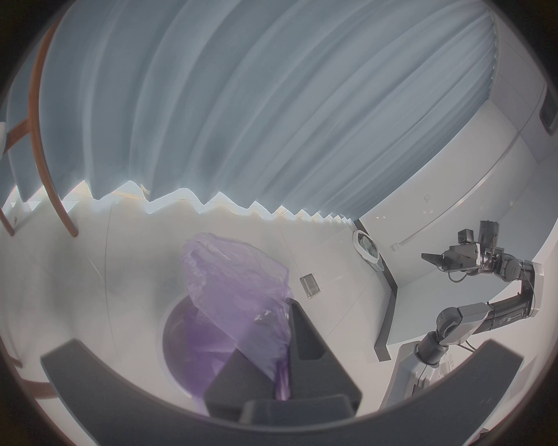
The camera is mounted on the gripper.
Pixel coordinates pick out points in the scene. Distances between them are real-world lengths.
(1) How far is the spot at pixel (258, 221) located from the spot at pixel (191, 170)? No need to be exact. Use a full sentence.
Solution: The direct distance between the spot at pixel (258, 221) and the spot at pixel (191, 170) works out to 0.42 m.
(2) How far is the spot at pixel (332, 248) located from the spot at pixel (364, 215)? No need to be exact. Use a full sentence.
Solution: The direct distance between the spot at pixel (332, 248) and the spot at pixel (364, 215) works out to 1.11 m.
(3) How far is the spot at pixel (360, 199) located from the spot at pixel (329, 147)? No need to be exact. Use a full sentence.
Solution: The direct distance between the spot at pixel (360, 199) and the spot at pixel (329, 147) works out to 0.93 m.
(4) which one closer to camera, the spot at pixel (364, 215) or the spot at pixel (332, 248)? Use a full sentence.
Solution: Measured from the camera, the closer of the spot at pixel (364, 215) and the spot at pixel (332, 248) is the spot at pixel (332, 248).
(5) What distance is the spot at pixel (329, 147) from the camera at? No need to be exact. Use a full sentence.
Solution: The spot at pixel (329, 147) appears at a camera distance of 0.61 m.
(6) The spot at pixel (293, 148) is how far from the camera? No need to be exact. Use a full sentence.
Solution: The estimated depth of the spot at pixel (293, 148) from the camera is 0.54 m.
